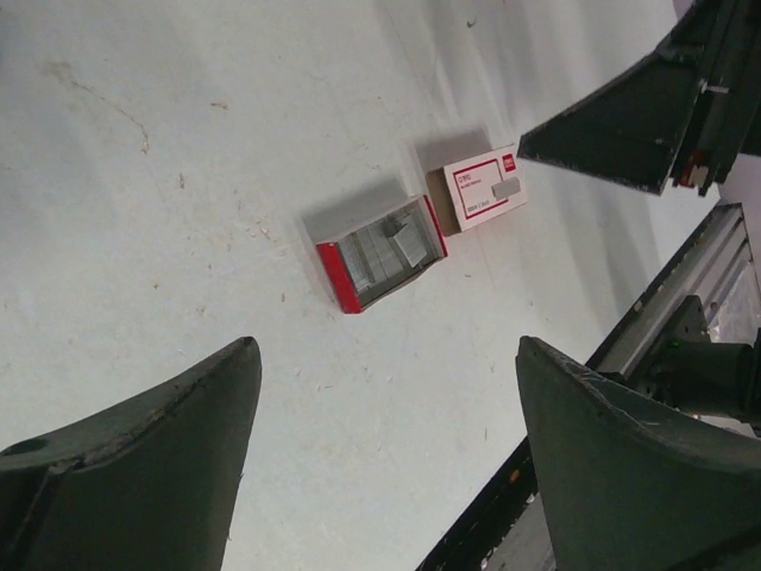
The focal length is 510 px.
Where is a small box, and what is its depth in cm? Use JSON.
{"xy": [377, 256], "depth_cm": 24.8}
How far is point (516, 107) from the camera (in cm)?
34.6
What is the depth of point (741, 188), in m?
0.63
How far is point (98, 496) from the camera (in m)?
0.07
